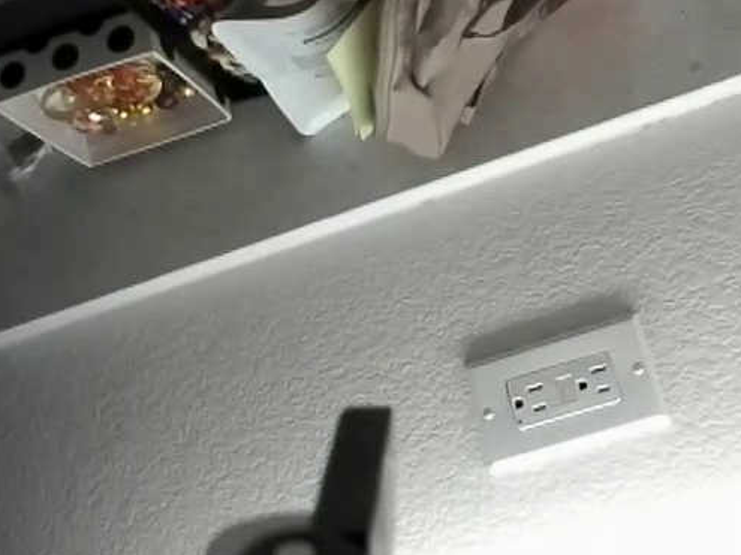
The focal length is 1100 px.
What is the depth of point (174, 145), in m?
0.718
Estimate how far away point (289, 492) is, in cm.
66.6
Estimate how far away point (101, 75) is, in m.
0.637
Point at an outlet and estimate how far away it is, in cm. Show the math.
Location: (562, 391)
Opposite edges: (511, 406), (616, 375)
Apparent span = √((616 - 511)² + (406 - 375)²) = 109 px
Physical span ≈ 6.5 cm
Distance from the camera = focal length · physical span / apparent span = 1100 · 6.5 / 109 = 65.6 cm
